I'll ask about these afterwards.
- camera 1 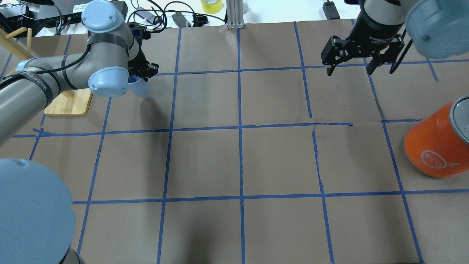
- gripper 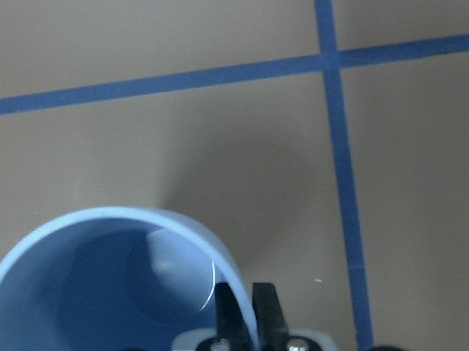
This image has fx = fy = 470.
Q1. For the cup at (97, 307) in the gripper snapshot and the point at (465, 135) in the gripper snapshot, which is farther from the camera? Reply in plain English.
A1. Of the cup at (97, 307) in the gripper snapshot and the point at (465, 135) in the gripper snapshot, the one sitting further away is the point at (465, 135) in the gripper snapshot.

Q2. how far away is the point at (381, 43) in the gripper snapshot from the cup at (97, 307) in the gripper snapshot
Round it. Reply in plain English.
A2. The real-world distance between the cup at (97, 307) in the gripper snapshot and the point at (381, 43) in the gripper snapshot is approximately 21 cm.

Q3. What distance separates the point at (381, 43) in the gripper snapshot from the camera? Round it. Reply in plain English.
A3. The range from the camera to the point at (381, 43) in the gripper snapshot is 27 cm.

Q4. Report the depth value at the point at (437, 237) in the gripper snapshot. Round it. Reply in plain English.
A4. Relative to the camera, the point at (437, 237) in the gripper snapshot sits at a depth of 26 cm.

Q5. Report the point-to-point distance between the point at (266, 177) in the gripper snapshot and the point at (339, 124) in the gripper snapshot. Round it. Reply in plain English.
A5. Straight-line distance, the point at (266, 177) in the gripper snapshot to the point at (339, 124) in the gripper snapshot: 5 cm.

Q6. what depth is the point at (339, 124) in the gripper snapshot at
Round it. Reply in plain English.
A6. The point at (339, 124) in the gripper snapshot is at a depth of 27 cm.

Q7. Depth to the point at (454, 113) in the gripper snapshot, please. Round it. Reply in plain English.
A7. From the look of it, the point at (454, 113) in the gripper snapshot is 27 cm from the camera.

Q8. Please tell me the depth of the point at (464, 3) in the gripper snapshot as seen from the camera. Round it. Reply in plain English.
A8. The camera sees the point at (464, 3) in the gripper snapshot at a depth of 27 cm.

